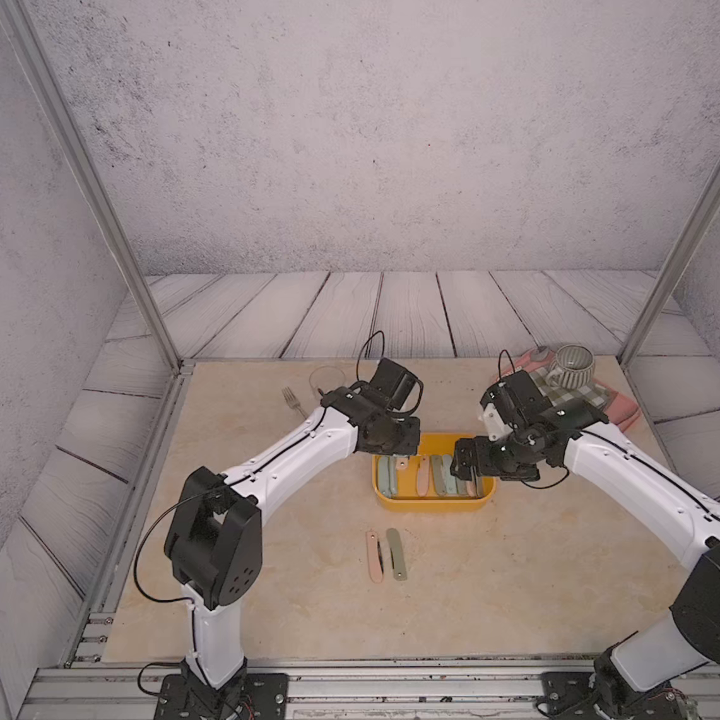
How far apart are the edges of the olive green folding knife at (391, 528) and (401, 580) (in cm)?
9.7
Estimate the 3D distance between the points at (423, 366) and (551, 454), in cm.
65.7
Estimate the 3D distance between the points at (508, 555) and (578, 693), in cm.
23.5
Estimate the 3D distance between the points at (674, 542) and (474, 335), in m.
0.81
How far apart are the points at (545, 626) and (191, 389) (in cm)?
94.0
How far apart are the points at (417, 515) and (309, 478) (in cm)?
43.9
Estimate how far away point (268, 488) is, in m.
0.51
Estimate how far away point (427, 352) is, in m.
1.26
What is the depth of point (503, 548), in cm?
91.3
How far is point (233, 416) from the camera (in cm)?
112.2
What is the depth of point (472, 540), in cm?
92.4
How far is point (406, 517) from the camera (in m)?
0.95
